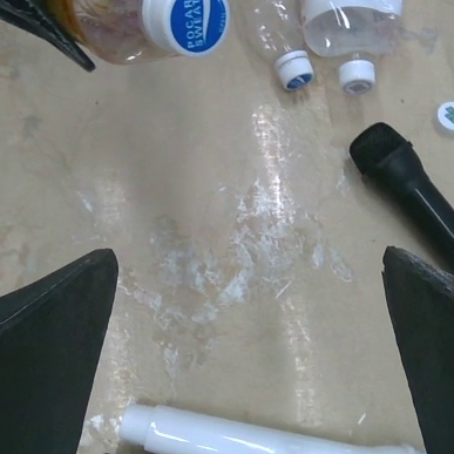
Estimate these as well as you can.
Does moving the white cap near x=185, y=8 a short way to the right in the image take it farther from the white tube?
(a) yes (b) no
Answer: (b) no
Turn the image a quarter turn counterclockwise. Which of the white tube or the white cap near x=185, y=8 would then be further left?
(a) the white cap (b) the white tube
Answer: (a) the white cap
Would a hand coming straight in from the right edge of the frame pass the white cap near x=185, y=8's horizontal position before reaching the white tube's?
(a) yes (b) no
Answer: (b) no
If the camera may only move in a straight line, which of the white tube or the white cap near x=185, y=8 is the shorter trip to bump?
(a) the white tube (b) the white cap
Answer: (b) the white cap
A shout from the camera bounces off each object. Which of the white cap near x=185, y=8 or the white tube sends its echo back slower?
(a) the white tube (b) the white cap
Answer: (a) the white tube
